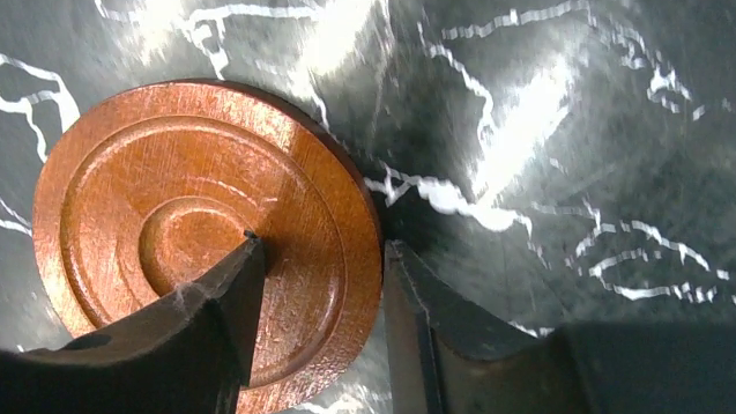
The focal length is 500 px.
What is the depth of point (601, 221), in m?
0.142
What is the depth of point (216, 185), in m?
0.146
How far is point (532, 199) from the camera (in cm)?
14.3
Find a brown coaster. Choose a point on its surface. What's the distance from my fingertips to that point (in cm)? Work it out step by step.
Where the fingertips would meet: at (320, 250), depth: about 14.9 cm
Brown coaster: at (194, 162), depth: about 14.5 cm
Ahead = object depth - fingertip depth = 14.5 - 14.9 = -0.4 cm
Right of the fingertips: about -3.6 cm
Down from the fingertips: about -2.6 cm
Straight-line distance = sqrt(ahead^2 + right^2 + down^2) = sqrt((-0.4)^2 + (-3.6)^2 + (-2.6)^2) = 4.5 cm
